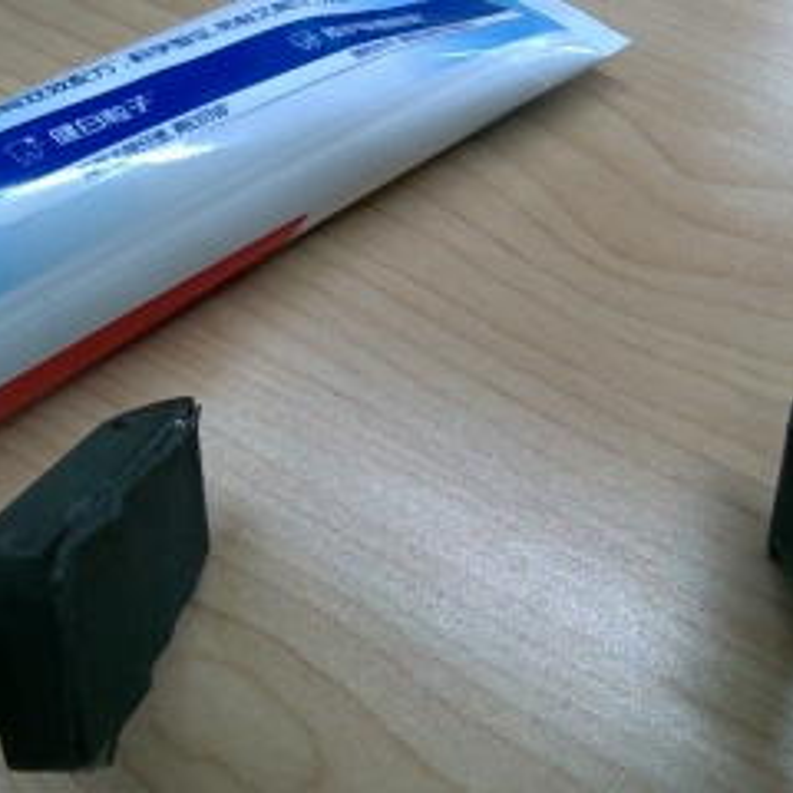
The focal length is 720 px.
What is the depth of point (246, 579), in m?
0.102
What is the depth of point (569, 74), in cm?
13.9
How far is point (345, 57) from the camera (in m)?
0.120
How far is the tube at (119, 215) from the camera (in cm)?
10.4
